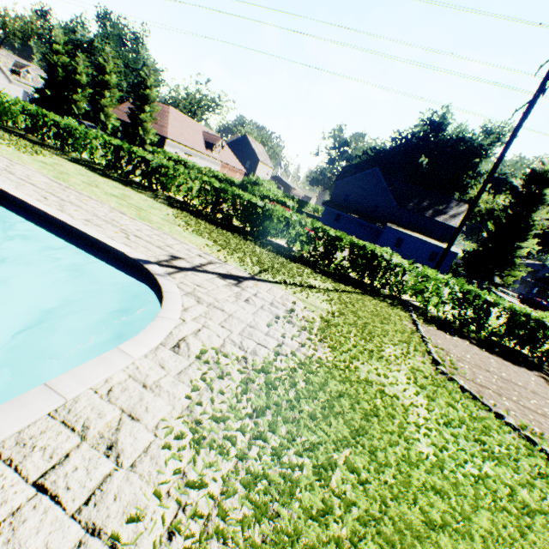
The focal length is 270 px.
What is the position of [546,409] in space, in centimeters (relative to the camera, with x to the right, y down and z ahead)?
(670, 332, 675)

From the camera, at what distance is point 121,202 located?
10.3 meters

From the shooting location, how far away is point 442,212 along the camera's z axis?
43.4 meters

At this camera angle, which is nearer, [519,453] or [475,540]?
[475,540]

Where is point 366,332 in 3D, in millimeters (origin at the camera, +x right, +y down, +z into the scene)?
(2373, 1490, 7062)

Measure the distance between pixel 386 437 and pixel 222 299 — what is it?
379 cm

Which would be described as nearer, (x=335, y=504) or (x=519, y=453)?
(x=335, y=504)

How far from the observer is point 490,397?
629cm

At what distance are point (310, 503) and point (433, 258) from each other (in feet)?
142

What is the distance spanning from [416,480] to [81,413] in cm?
371

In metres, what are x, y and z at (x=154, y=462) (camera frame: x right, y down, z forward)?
(-1.05, 1.66, 2.41)

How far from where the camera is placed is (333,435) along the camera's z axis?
11.1 ft

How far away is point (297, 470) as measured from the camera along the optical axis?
285 cm

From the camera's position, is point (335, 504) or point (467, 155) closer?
point (335, 504)

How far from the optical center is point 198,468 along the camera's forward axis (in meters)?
2.50

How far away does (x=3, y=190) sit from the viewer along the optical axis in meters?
7.02

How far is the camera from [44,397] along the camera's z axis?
8.34 feet

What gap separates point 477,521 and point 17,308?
10.7m

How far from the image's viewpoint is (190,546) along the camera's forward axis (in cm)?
196

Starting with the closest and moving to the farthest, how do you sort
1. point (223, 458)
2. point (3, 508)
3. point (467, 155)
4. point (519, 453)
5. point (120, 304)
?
1. point (3, 508)
2. point (223, 458)
3. point (519, 453)
4. point (120, 304)
5. point (467, 155)

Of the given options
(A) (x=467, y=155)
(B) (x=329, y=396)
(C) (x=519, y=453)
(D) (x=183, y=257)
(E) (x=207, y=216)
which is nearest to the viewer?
(B) (x=329, y=396)

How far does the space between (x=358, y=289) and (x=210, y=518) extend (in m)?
10.00

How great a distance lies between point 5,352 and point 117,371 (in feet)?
17.5
